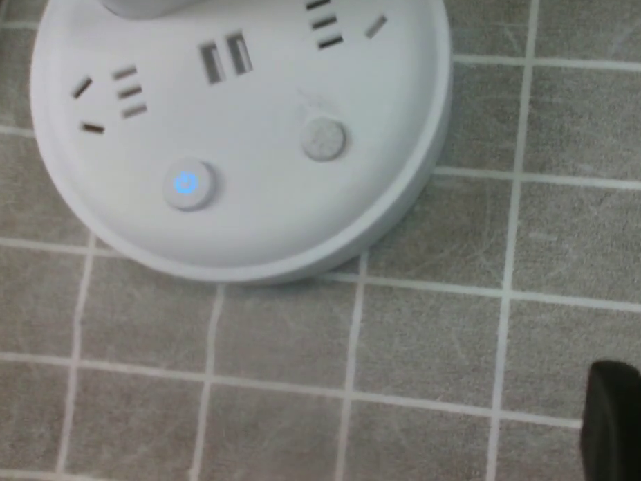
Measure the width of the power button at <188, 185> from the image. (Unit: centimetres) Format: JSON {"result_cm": 1.6}
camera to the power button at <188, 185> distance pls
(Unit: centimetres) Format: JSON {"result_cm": 18.3}
